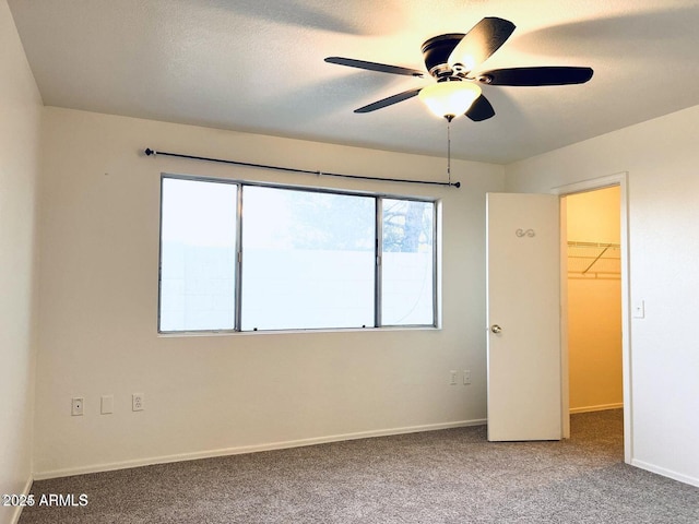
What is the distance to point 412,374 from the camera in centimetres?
441

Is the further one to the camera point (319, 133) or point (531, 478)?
point (319, 133)

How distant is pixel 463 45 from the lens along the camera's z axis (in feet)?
6.45

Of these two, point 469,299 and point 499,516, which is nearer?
point 499,516

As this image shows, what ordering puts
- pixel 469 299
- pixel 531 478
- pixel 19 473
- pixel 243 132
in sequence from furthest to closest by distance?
1. pixel 469 299
2. pixel 243 132
3. pixel 531 478
4. pixel 19 473

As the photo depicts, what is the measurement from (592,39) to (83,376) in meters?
3.48

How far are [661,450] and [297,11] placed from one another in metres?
3.42

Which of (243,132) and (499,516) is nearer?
(499,516)

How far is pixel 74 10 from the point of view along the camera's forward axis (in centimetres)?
217

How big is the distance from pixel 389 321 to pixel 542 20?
276 centimetres

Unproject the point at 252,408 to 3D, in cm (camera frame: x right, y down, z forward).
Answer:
(-71, 108, 382)

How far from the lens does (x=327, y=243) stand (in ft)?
13.9

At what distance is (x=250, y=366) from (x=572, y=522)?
2.28 m

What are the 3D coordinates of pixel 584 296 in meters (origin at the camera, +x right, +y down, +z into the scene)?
(2.35, 0.34, 5.19)

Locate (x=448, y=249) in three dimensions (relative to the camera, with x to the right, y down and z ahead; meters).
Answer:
(0.87, -0.11, 4.60)

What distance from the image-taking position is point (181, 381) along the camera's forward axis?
11.9ft

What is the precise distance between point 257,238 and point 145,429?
1553 millimetres

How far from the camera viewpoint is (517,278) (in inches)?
166

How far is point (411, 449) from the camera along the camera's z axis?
3891 millimetres

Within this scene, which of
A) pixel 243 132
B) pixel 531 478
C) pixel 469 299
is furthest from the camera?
pixel 469 299

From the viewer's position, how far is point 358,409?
418cm

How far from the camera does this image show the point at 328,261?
4.25 metres

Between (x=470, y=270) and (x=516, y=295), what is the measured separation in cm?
59
